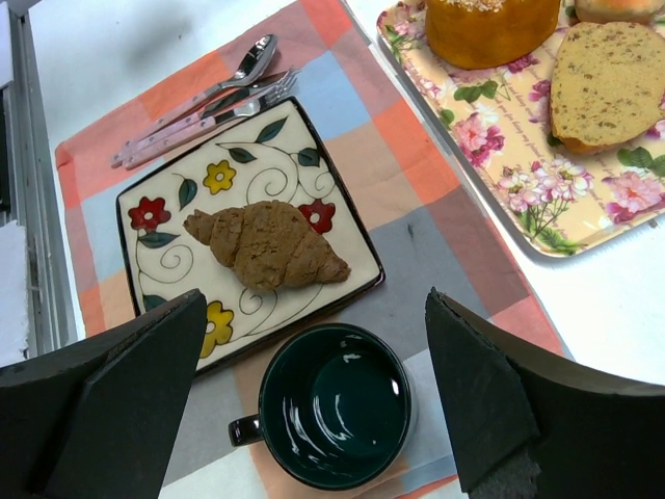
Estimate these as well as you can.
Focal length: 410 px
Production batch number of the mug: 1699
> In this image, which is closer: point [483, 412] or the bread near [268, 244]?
Weighing point [483, 412] against the bread near [268, 244] for camera distance, the nearer is point [483, 412].
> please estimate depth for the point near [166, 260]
The camera is separated from the point near [166, 260] by 37.7 cm.
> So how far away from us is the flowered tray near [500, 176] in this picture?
The flowered tray near [500, 176] lies at roughly 32.4 cm from the camera.
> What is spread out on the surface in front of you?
A checked cloth in orange, red, blue and grey lies on a white surface.
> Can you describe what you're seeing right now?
I see a table setting with a croissant on a flower-decorated plate, some cutlery, a dark green mug and a floral tray of baked goods, with my two black gripper fingers at the bottom.
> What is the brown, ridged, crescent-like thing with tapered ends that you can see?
It looks like a croissant.
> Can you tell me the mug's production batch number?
Batch number 1699.
